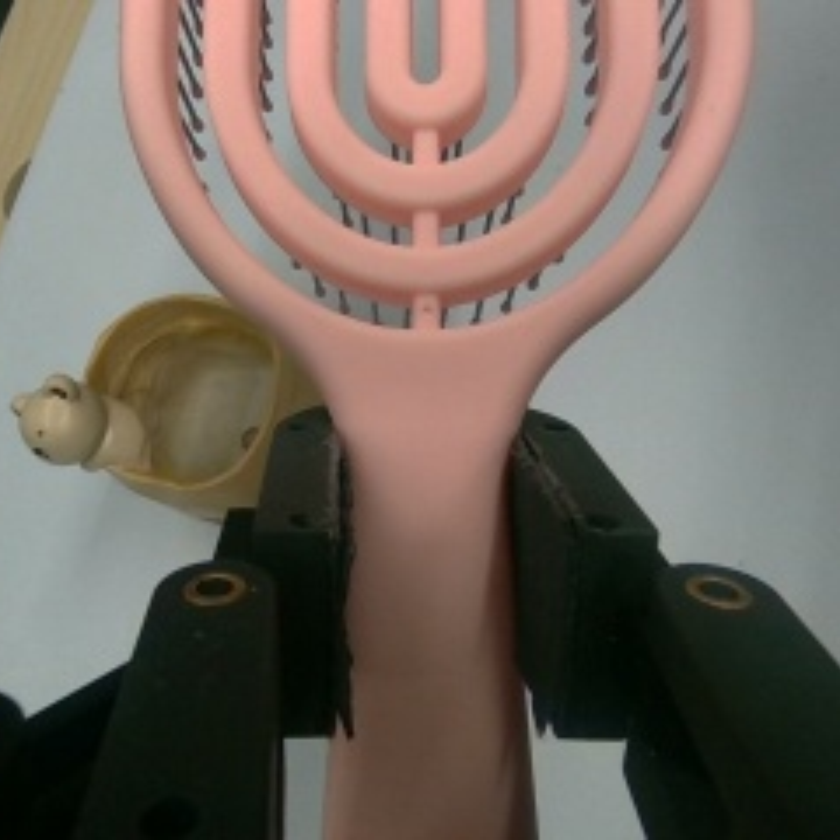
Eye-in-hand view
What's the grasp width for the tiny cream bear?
Probably around 2.4cm.
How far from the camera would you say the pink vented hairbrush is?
Depth: 7.9cm.
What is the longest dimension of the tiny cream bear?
Looks like 3.6cm.
